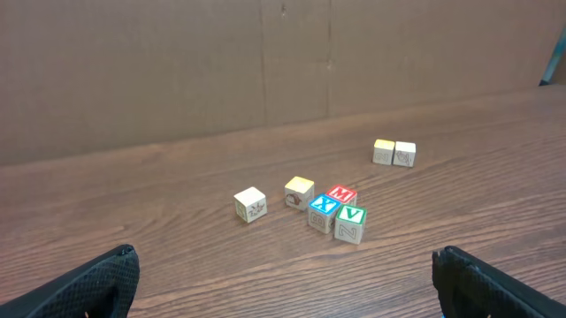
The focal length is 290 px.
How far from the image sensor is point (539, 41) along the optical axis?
2.481 ft

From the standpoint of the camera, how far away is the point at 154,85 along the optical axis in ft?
1.813

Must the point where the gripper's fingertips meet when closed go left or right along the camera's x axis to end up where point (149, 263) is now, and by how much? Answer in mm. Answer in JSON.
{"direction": "left", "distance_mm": 41}

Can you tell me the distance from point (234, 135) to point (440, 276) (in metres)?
0.550

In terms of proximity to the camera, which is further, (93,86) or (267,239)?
(93,86)

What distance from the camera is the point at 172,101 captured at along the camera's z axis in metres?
0.574

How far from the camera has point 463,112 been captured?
0.669 meters

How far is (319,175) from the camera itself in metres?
0.457

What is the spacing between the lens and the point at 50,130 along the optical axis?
0.545 meters

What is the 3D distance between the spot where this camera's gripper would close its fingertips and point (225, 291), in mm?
216

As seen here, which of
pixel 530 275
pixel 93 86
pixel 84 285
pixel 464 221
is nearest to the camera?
pixel 84 285

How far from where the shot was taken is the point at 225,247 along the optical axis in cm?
33.1

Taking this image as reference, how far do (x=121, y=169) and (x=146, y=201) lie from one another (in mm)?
128

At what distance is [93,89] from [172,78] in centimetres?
14.5

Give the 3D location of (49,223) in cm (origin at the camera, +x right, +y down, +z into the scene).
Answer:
(-31.1, 8.5, 37.7)

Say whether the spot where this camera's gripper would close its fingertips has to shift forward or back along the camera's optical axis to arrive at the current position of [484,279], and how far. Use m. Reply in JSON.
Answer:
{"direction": "back", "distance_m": 0.026}

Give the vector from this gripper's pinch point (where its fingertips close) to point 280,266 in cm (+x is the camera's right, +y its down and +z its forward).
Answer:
(-0.3, 7.9, 20.9)

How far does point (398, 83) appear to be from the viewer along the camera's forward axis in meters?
0.695

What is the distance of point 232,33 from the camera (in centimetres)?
54.5

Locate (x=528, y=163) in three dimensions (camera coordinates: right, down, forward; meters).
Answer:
(0.399, 0.007, 0.464)

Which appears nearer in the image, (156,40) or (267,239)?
(267,239)

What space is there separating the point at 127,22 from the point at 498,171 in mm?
664

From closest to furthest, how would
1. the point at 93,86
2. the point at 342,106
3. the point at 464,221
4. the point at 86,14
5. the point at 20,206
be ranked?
the point at 464,221 < the point at 20,206 < the point at 86,14 < the point at 93,86 < the point at 342,106

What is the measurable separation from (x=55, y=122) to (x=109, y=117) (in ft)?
0.312

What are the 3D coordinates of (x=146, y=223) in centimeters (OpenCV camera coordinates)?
(-17.9, 8.3, 37.2)

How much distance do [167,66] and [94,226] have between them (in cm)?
31.7

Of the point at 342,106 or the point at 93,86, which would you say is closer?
the point at 93,86
